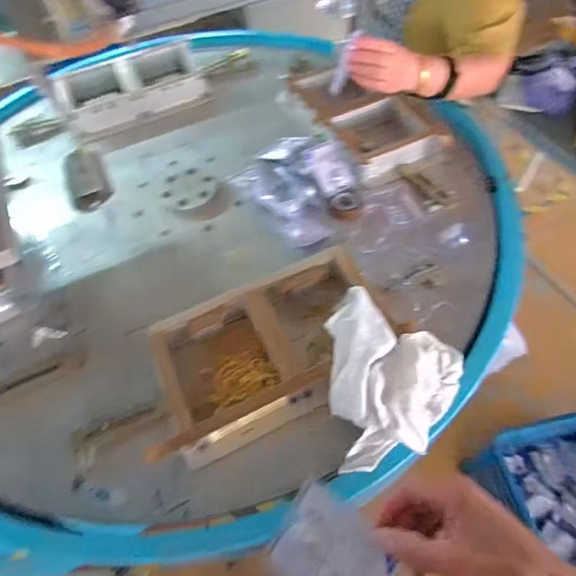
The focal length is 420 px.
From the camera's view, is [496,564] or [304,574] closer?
[496,564]

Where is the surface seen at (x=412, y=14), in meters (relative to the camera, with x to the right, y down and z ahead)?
(0.266, -0.583, 0.895)

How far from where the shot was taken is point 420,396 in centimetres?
52.4

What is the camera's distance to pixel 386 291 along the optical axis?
2.279 feet

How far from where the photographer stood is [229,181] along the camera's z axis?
0.848 meters

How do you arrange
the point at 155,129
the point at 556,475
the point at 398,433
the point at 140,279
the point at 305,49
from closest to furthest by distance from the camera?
the point at 398,433, the point at 140,279, the point at 155,129, the point at 305,49, the point at 556,475

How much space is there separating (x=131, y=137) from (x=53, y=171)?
190 mm

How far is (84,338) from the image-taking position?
67.5 cm

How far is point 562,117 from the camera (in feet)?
3.628

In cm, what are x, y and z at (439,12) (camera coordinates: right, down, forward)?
(31.5, -57.2, 87.1)

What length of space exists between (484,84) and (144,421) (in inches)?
37.38

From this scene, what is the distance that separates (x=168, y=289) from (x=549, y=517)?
1274 millimetres

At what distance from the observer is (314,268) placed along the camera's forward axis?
64.9cm

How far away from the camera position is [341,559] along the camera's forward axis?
0.347 meters

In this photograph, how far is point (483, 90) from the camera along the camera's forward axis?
3.029ft

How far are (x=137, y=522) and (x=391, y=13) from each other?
1.121 m

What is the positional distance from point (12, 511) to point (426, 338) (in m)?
0.606

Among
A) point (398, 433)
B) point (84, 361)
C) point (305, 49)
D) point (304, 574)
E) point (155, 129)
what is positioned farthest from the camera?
point (305, 49)

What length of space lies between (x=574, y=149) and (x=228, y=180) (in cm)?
88.7

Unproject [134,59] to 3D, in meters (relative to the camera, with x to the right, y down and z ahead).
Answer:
(-0.382, -0.567, 1.041)

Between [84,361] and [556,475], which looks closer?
[84,361]

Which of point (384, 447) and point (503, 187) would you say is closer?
point (384, 447)

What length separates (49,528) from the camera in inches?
22.17
